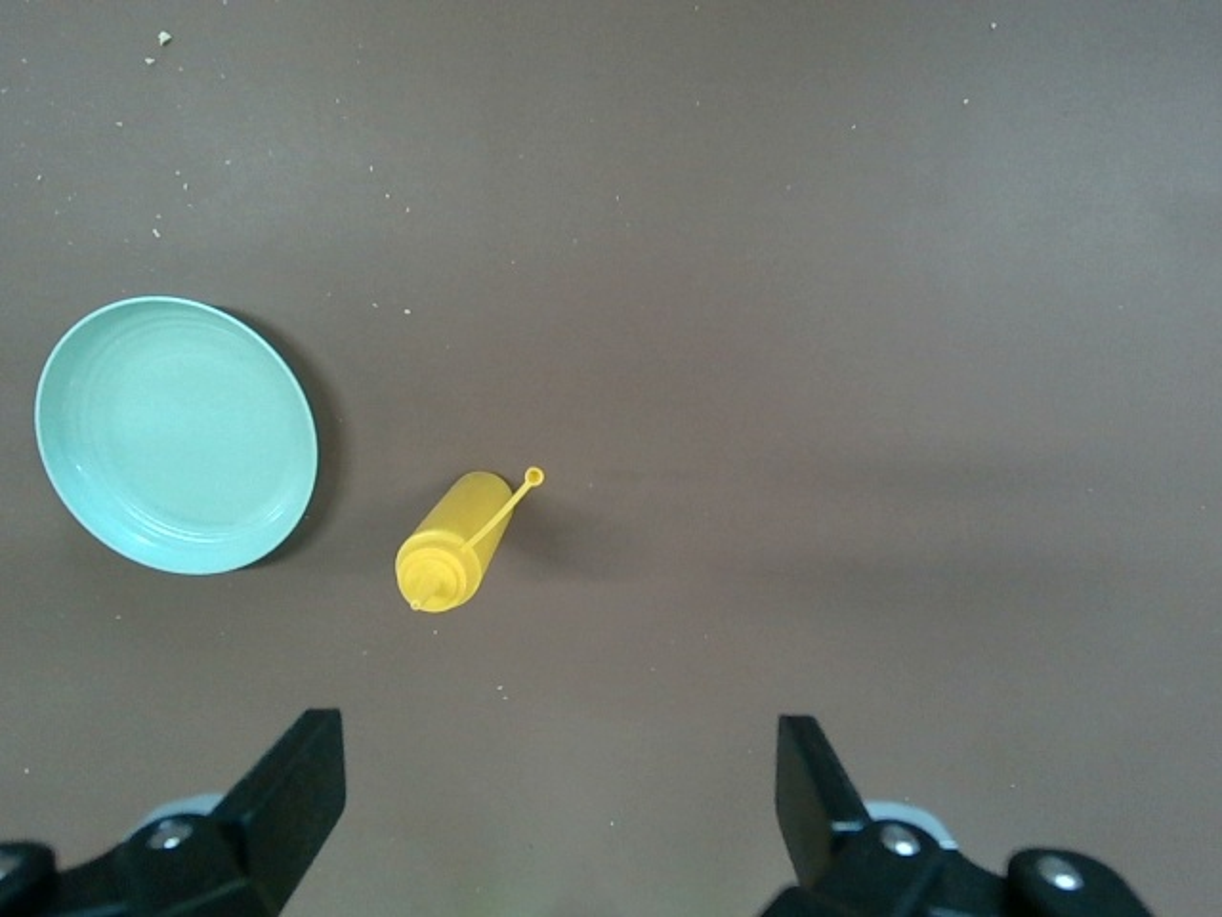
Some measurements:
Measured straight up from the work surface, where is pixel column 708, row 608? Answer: It's 0.00 metres up.
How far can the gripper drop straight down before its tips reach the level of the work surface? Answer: The tips are 0.37 metres up.
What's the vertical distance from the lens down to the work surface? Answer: The camera is at 0.52 metres.
